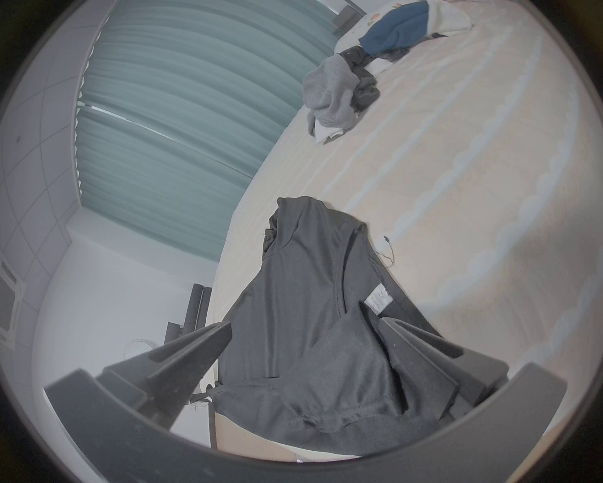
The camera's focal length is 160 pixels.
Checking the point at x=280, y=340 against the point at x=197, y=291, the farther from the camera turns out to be the point at x=197, y=291.
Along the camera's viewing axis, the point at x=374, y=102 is 0.247 m out.
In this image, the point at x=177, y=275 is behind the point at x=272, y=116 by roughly 0.821 m.
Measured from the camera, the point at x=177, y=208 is 1.744 m away.
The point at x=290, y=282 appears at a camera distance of 0.260 m.
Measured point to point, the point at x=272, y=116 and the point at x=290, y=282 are 1.494 m apart.
